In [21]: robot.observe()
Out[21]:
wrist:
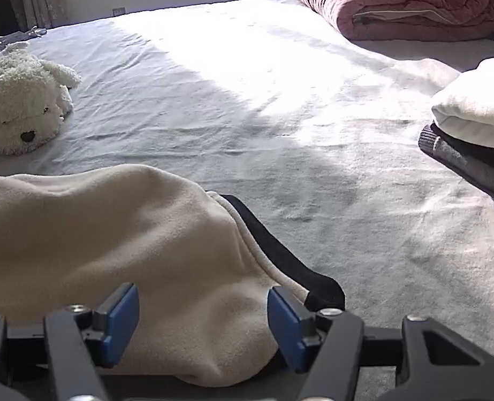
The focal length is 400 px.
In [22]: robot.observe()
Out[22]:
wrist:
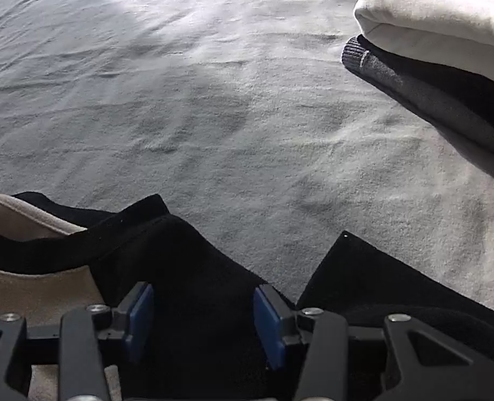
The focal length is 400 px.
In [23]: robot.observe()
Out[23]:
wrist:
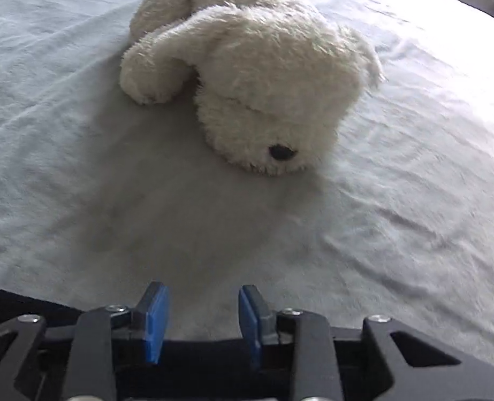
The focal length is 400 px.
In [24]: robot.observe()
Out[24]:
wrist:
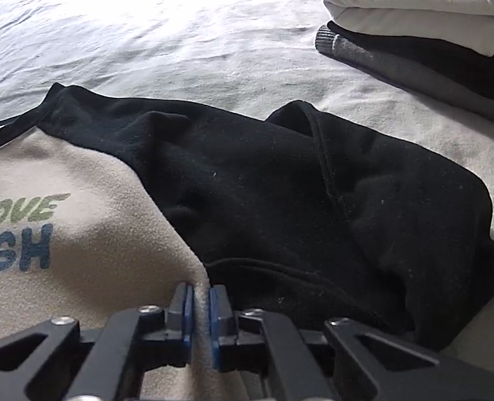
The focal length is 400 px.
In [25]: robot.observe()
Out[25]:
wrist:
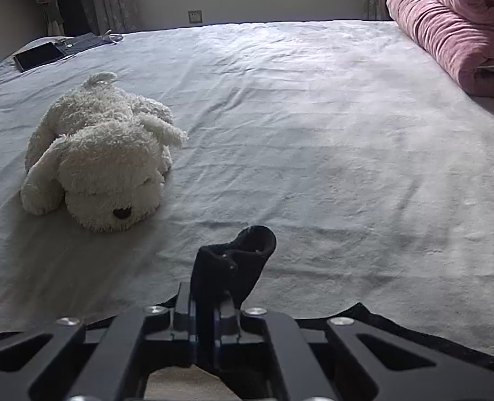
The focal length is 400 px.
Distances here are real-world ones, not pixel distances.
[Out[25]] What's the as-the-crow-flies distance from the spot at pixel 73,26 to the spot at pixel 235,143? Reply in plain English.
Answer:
The segment joining the spot at pixel 73,26 and the spot at pixel 235,143 has a length of 2.208 metres.
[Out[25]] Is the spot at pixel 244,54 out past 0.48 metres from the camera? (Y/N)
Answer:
Y
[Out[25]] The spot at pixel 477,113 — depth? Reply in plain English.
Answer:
The distance between the lens and the spot at pixel 477,113 is 0.622 metres.
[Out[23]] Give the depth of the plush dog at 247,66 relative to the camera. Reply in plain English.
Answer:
Looking through the camera, the plush dog at 247,66 is about 0.257 metres away.
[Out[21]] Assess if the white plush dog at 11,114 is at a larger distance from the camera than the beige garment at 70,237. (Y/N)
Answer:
Y
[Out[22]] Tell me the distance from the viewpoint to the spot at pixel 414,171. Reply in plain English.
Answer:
The z-distance from the camera to the spot at pixel 414,171 is 0.243 metres.
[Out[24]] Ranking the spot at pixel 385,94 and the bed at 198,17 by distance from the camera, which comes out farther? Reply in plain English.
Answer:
Of the spot at pixel 385,94 and the bed at 198,17, the one farther from the camera is the bed at 198,17.
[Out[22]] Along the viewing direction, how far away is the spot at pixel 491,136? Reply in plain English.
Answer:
The spot at pixel 491,136 has a depth from the camera of 0.248 metres.
